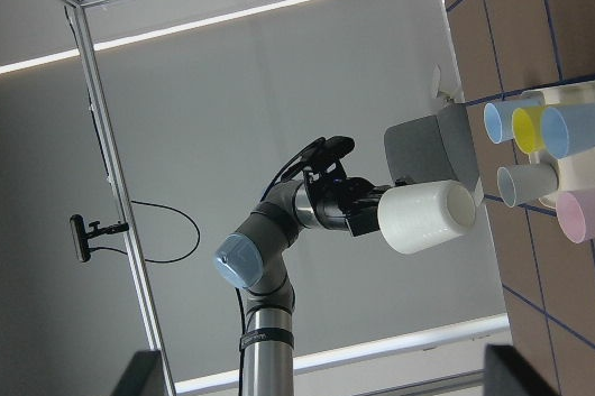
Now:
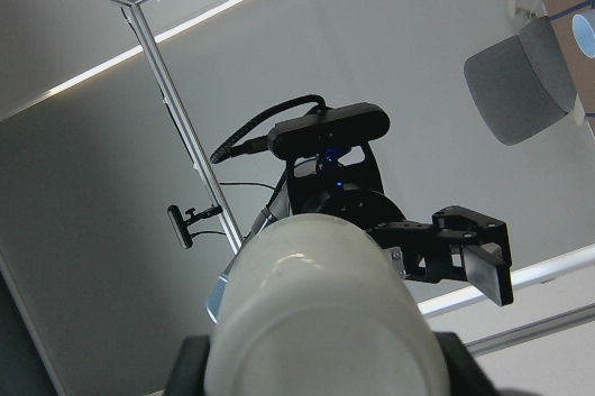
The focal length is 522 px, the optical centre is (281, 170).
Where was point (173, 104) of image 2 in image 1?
[99, 114]
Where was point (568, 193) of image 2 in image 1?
[459, 268]
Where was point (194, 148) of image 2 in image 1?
[112, 161]
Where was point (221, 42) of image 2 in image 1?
[159, 63]
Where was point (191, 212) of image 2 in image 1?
[95, 225]
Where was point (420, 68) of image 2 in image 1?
[345, 128]
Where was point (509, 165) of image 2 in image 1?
hidden
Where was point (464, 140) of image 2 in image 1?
hidden
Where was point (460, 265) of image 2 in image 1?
moved
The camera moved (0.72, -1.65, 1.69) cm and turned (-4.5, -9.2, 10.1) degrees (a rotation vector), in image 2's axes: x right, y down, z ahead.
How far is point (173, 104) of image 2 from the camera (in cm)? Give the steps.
Match in image 1: (99, 114)
Lens distortion: small
Corrected for the turn = (99, 114) rotated by (4.5, 9.2, -10.1) degrees = (177, 100)
Disparity in x = 177 - 173 = 4 px, too small to triangulate
Estimated depth ~ 138.3 cm
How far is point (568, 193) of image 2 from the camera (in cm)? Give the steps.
Match in image 1: (459, 268)
Lens distortion: small
Corrected for the turn = (459, 268) rotated by (4.5, 9.2, -10.1) degrees = (568, 190)
Disparity in y = 190 - 193 = -3 px, too small to triangulate
Estimated depth ~ 237.7 cm
